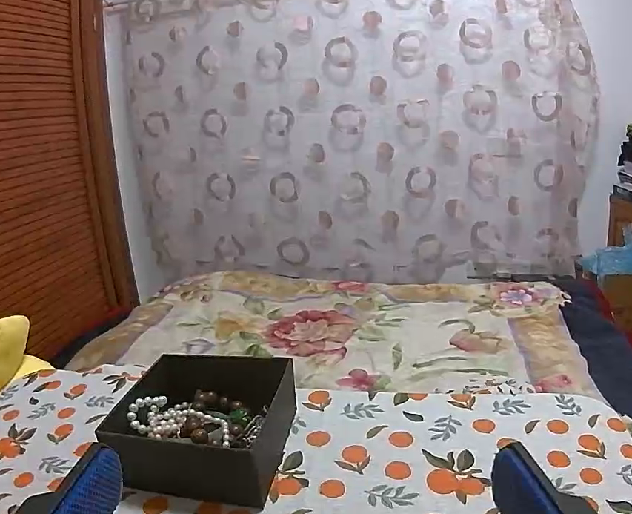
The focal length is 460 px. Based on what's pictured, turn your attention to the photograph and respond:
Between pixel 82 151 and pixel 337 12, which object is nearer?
pixel 82 151

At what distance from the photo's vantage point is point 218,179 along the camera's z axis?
2.251m

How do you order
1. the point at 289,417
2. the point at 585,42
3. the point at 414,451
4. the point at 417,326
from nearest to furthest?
1. the point at 414,451
2. the point at 289,417
3. the point at 417,326
4. the point at 585,42

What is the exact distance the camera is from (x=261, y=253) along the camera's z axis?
91.33 inches

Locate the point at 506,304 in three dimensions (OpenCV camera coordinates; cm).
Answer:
(57.6, 13.0, 129.4)

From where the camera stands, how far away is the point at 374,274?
225.8 cm

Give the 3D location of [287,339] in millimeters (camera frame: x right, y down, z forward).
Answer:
(-77, 219, 1204)

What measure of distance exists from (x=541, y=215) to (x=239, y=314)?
1.505 metres

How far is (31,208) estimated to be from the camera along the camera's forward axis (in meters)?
1.043

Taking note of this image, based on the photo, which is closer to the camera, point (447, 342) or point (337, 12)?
point (447, 342)

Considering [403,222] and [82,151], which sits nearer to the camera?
[82,151]

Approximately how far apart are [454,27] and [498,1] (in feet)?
0.890

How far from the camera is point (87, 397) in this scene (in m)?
0.444

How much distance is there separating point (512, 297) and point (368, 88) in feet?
3.935

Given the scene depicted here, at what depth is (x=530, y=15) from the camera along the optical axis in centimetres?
177.9

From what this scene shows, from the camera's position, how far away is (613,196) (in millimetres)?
1915

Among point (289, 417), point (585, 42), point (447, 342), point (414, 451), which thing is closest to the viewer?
point (414, 451)

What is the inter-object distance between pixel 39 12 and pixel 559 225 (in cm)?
225.3

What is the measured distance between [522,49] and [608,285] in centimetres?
113.3

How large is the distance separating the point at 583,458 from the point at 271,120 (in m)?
2.055

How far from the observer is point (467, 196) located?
2.079 m

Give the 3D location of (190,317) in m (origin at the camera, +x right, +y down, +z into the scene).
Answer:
(-0.364, 0.172, 1.285)

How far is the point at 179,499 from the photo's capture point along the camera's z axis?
0.298 m
